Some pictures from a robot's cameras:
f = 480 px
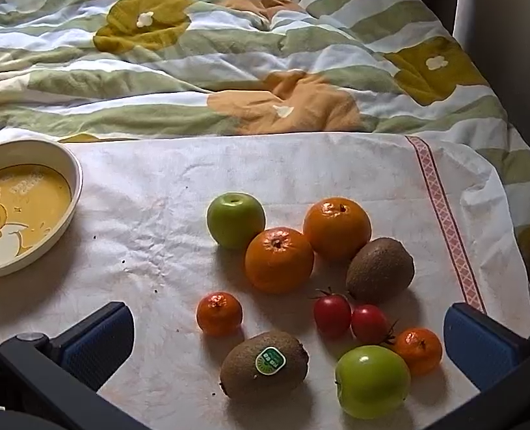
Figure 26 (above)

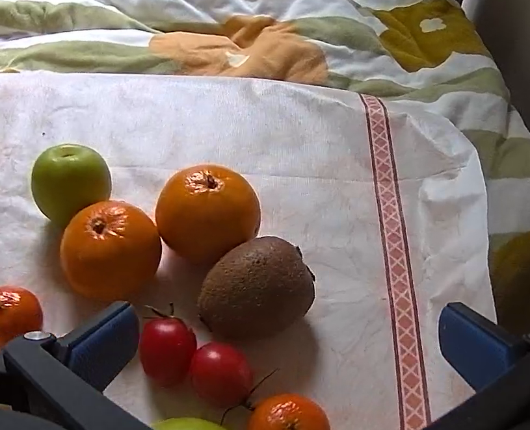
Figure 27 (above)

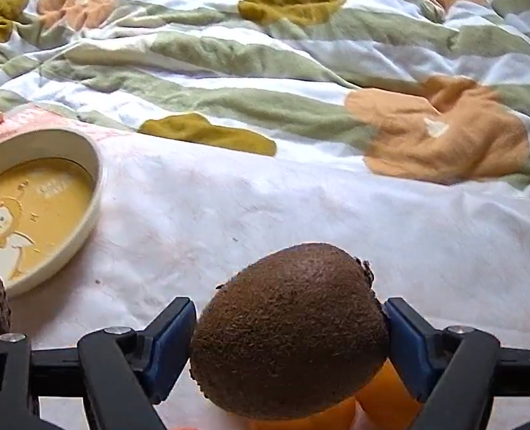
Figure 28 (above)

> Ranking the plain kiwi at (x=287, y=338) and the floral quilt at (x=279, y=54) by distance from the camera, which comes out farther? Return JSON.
{"result": "floral quilt"}
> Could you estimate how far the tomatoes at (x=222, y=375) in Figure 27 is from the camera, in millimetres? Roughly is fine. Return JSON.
{"result_mm": 226}
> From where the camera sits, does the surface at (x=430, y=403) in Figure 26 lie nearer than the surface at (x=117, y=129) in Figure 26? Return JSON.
{"result": true}
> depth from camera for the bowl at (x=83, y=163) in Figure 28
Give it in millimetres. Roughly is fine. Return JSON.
{"result_mm": 426}
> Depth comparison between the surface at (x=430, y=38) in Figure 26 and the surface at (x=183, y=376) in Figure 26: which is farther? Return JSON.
{"result": "surface at (x=430, y=38) in Figure 26"}
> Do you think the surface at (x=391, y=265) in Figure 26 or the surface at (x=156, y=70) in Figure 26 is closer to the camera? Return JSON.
{"result": "surface at (x=391, y=265) in Figure 26"}
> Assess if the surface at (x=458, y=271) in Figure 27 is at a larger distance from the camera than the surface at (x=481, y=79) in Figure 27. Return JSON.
{"result": false}
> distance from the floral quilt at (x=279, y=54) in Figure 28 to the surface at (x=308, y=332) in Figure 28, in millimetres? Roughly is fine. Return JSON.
{"result_mm": 782}
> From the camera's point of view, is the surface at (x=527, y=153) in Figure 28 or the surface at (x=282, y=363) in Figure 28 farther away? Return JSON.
{"result": "surface at (x=527, y=153) in Figure 28"}
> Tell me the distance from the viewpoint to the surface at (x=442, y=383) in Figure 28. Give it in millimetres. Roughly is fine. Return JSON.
{"result_mm": 75}
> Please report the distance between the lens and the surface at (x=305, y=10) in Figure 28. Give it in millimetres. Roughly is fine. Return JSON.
{"result_mm": 887}
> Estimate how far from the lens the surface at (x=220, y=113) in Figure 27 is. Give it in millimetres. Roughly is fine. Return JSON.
{"result_mm": 381}
